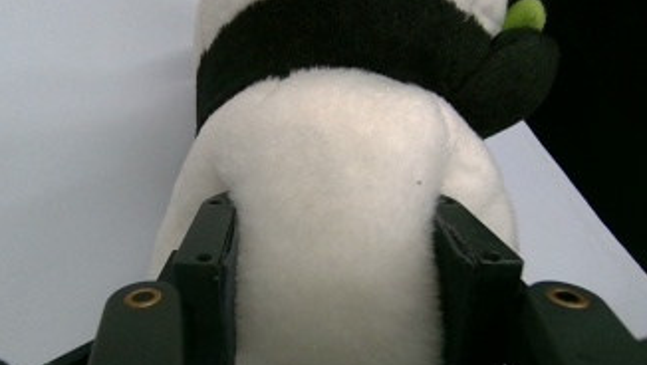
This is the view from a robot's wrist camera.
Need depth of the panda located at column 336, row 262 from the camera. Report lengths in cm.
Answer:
approx. 8.5 cm
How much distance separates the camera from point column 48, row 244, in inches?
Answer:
approx. 6.4 in
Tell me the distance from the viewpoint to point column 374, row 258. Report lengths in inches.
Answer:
approx. 3.4 in
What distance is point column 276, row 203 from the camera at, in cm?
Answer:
approx. 9.0 cm
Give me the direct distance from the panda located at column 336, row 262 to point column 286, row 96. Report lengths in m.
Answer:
approx. 0.039 m
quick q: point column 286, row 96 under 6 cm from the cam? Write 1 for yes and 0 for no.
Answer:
0
